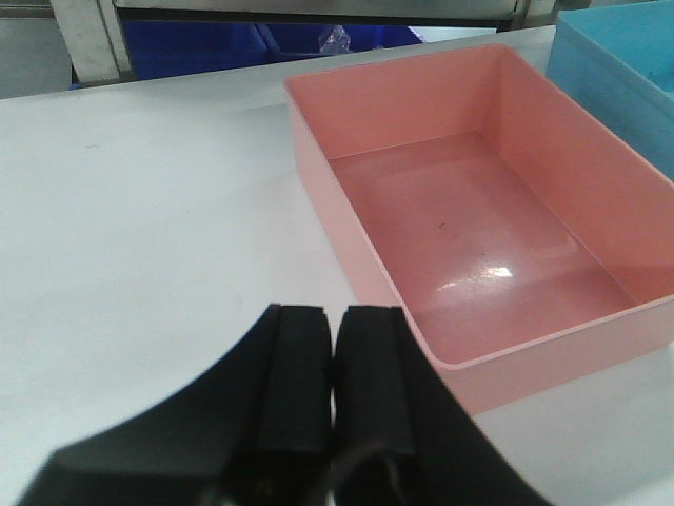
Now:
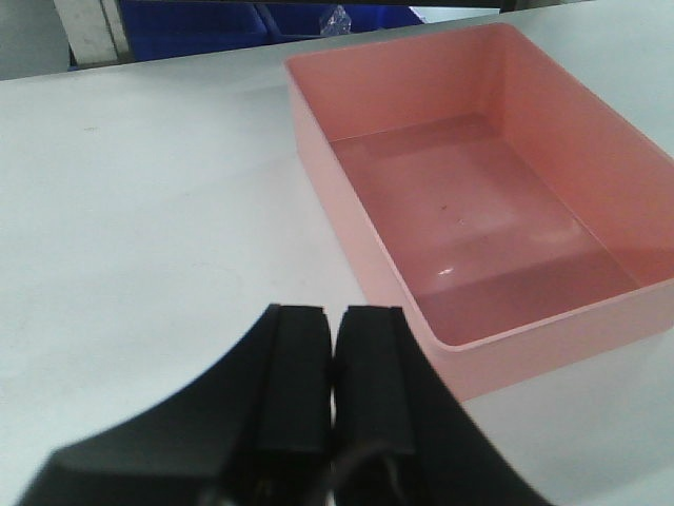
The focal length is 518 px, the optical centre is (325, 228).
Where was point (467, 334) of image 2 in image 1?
[465, 351]
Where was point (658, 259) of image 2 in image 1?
[655, 276]
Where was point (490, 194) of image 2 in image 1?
[487, 211]
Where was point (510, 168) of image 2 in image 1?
[507, 185]
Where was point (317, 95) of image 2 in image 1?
[316, 113]
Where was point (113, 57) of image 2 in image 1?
[115, 76]
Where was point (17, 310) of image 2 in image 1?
[17, 327]
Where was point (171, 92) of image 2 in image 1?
[172, 110]
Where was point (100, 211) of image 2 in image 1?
[101, 228]
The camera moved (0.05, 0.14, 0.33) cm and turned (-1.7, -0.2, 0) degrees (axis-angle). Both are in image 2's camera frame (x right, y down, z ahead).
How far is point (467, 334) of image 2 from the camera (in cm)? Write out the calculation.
Match in image 1: (465, 351)
Lens distortion: small
With the camera's turn undone = (465, 351) rotated by (1.7, 0.2, 0) degrees = (466, 335)
Parallax in x = 466 - 467 = -1 px, too small to triangulate
Depth ≈ 38.0 cm
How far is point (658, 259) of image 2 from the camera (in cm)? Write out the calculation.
Match in image 1: (655, 276)
Lens distortion: small
With the camera's turn undone = (655, 276) rotated by (1.7, 0.2, 0) degrees = (657, 261)
Parallax in y = 261 - 259 = 2 px, too small to triangulate
Depth ≈ 39.3 cm
